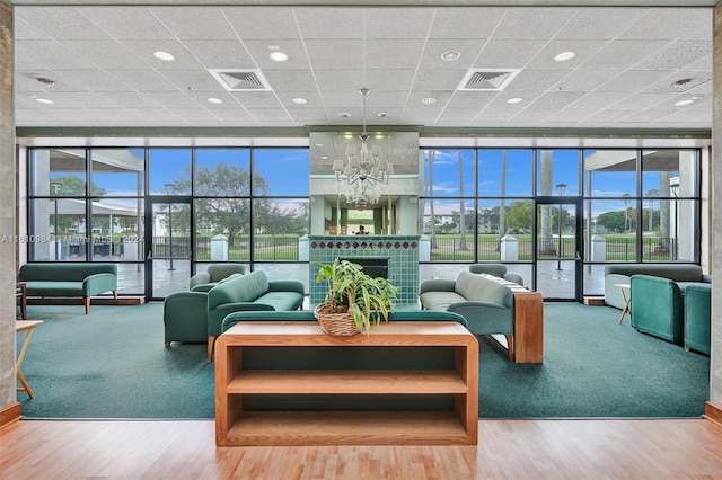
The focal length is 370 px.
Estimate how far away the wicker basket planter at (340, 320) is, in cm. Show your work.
Edge pixels: (315, 317), (360, 330)
True size ≈ 28.9 cm
Size in pixels = √((360 − 315)² + (330 − 317)²) = 47 px
Depth = focal length × true size / size in pixels = 370 × 28.9 / 47 = 227.5 cm
